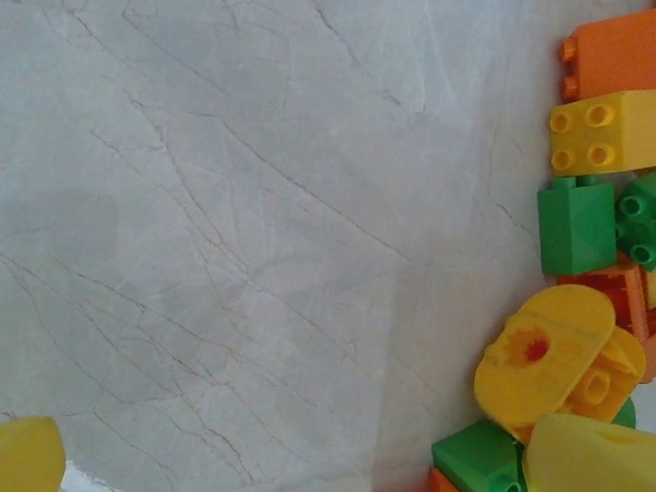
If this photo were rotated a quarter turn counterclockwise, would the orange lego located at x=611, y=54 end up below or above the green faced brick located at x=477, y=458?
above
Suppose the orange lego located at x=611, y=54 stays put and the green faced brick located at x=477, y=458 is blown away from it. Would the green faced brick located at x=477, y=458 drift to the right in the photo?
no
